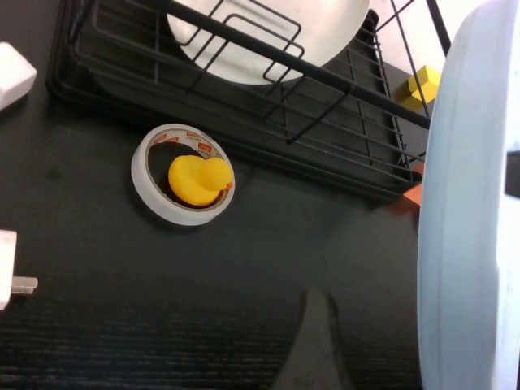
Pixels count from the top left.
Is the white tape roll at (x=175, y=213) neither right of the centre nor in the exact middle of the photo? yes
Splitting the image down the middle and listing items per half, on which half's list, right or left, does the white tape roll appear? left
